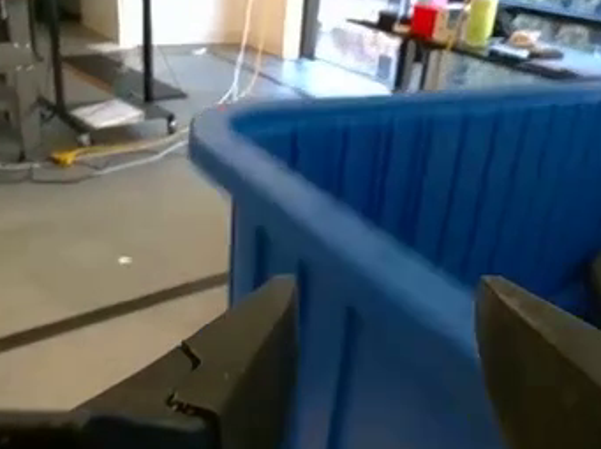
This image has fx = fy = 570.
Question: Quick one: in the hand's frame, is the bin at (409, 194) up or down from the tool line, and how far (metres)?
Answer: 0.064 m down

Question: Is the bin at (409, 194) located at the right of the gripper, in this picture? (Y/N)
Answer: Y

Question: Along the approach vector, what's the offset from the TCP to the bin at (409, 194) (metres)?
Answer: ~0.244 m

